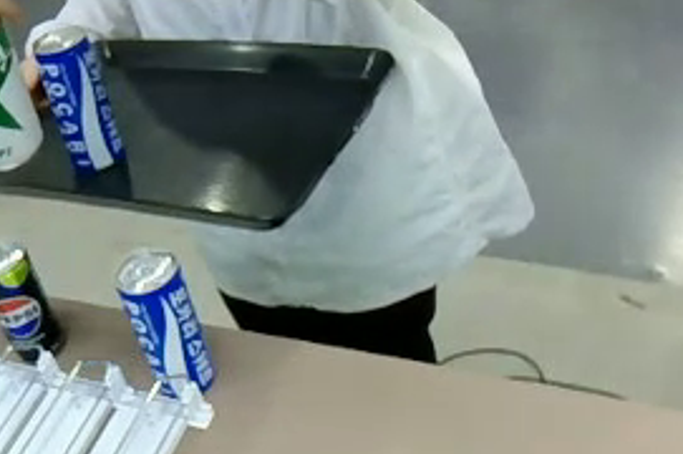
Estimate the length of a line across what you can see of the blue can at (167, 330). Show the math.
Physical size: about 11.2 cm
Endpoints: (138, 251), (185, 379)
Size in pixels = sqrt((185 - 138)^2 + (379 - 251)^2) = 136 px
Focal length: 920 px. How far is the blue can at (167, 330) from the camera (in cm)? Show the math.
Depth = focal length * physical size / size in pixels = 920 * 11.2 / 136 = 75.8 cm
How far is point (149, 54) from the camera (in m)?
0.948
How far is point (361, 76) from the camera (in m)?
0.807
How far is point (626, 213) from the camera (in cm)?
202.6
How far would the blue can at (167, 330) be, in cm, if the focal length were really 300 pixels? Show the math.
Depth = focal length * physical size / size in pixels = 300 * 11.2 / 136 = 24.7 cm
